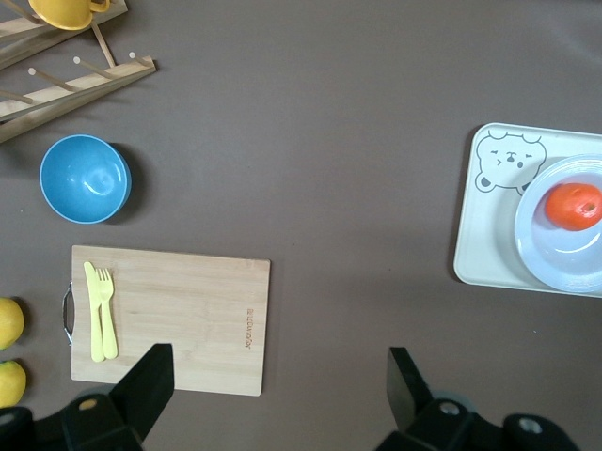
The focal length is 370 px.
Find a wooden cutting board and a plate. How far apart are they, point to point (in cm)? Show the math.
Wooden cutting board: at (201, 304), depth ≈ 60.9 cm
Plate: at (559, 256), depth ≈ 60.6 cm
Gap in the image plane ≈ 60.5 cm
Depth gap = 60.9 - 60.6 = 0.3 cm
Straight-line distance = √(gap in the image plane² + depth gap²) = √(60.5² + 0.3²) = 60.5 cm
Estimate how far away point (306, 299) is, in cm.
61.9
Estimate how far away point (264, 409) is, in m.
0.637
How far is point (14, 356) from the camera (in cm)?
63.0
